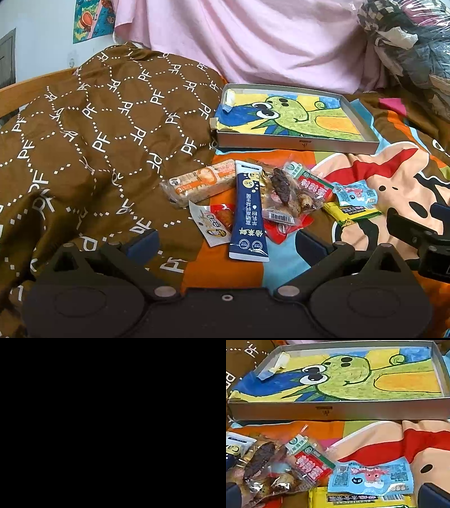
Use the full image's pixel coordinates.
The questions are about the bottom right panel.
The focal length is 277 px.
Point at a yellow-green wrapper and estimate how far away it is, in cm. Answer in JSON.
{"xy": [361, 504], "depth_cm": 26.3}
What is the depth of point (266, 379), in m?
0.548
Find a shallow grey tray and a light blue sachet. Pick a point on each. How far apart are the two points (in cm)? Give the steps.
Shallow grey tray: pixel (343, 415), depth: about 39.8 cm
Light blue sachet: pixel (370, 477), depth: about 29.2 cm
Difference across the image: about 7.2 cm
Depth difference = 39.8 - 29.2 = 10.6 cm
Total distance = sqrt(difference across the image^2 + depth difference^2) = sqrt(7.2^2 + 10.6^2) = 12.8 cm
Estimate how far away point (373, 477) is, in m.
0.290
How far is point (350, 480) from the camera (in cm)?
28.9
